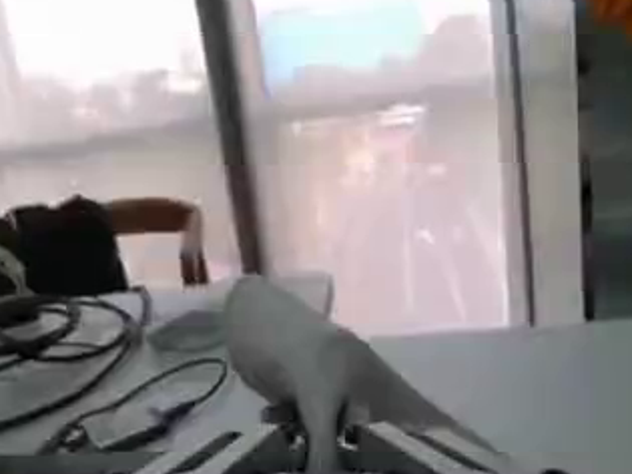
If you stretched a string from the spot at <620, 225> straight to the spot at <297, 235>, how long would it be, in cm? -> approx. 92.2 centimetres
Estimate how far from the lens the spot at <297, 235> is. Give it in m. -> approx. 1.844 metres
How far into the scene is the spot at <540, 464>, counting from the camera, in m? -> approx. 0.425 metres
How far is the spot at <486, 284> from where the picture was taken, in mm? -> approx. 1775 millimetres
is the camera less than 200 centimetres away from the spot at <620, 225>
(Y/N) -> Y
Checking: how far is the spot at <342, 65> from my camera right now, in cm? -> approx. 169.7 centimetres
